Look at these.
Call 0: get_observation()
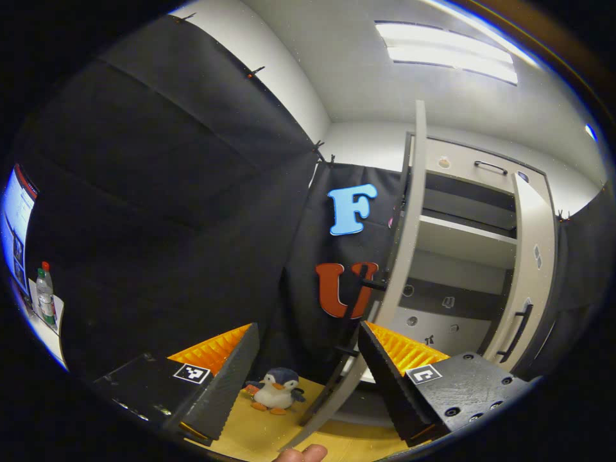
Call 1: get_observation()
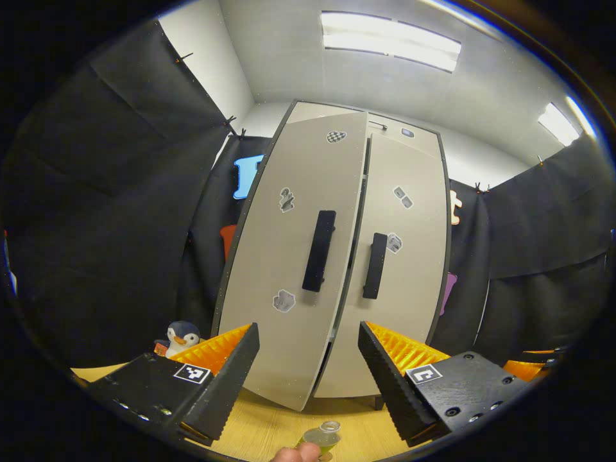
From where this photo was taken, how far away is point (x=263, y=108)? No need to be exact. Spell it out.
Two hundred twenty-one centimetres
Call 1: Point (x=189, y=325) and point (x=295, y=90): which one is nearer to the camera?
Point (x=189, y=325)
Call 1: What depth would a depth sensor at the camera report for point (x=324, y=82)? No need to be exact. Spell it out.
One hundred seventy-three centimetres
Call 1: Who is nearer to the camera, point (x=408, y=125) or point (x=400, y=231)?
Point (x=400, y=231)
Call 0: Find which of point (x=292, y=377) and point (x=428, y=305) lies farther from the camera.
Point (x=428, y=305)
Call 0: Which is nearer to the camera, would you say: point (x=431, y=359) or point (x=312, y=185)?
Point (x=431, y=359)
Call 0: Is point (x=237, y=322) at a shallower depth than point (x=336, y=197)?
Yes
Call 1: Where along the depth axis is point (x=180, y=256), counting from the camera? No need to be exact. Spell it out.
Ninety-three centimetres
